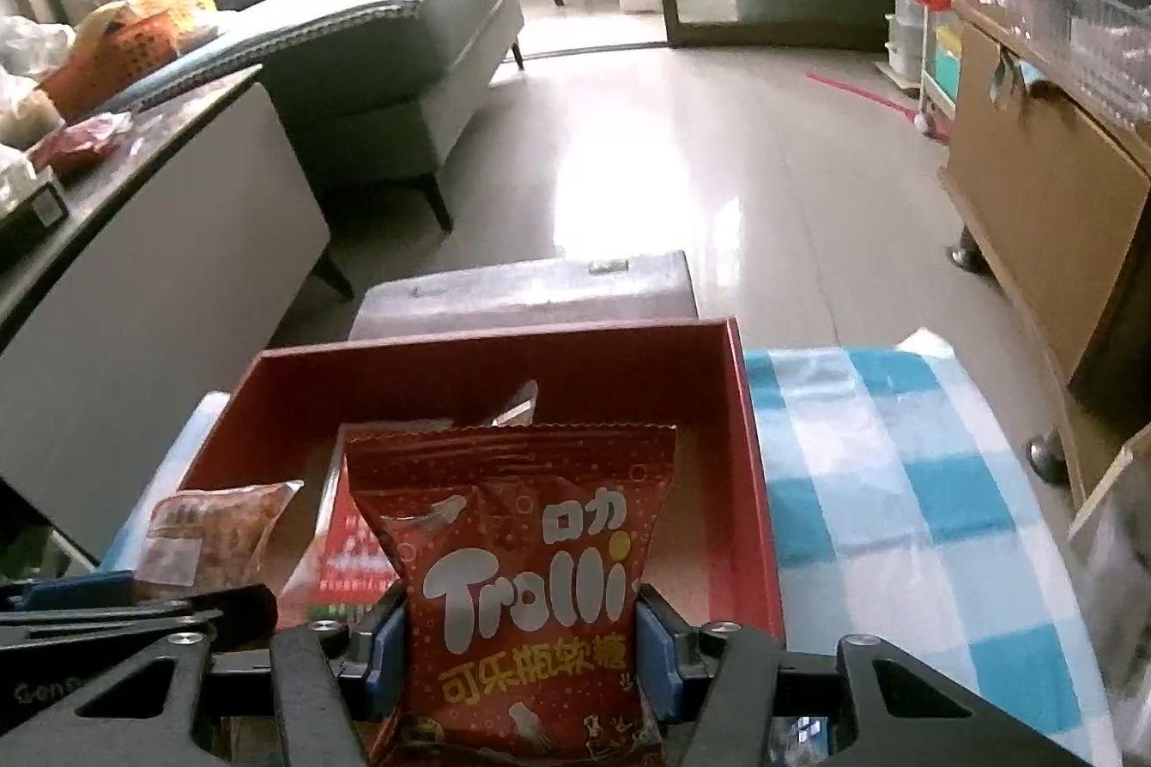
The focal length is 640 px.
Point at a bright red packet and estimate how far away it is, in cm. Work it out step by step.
Pixel: (512, 534)
Edges: (509, 761), (511, 427)
Span in the image = sqrt((511 - 509)^2 + (761 - 427)^2) = 334 px
Real span ≈ 6.6 cm
Distance = focal length * real span / span in the image = 640 * 6.6 / 334 = 12.6 cm
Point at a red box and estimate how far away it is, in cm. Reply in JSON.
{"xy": [712, 564], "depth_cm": 29.0}
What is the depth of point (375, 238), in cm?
104.7
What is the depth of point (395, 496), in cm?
12.4
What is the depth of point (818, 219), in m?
0.855
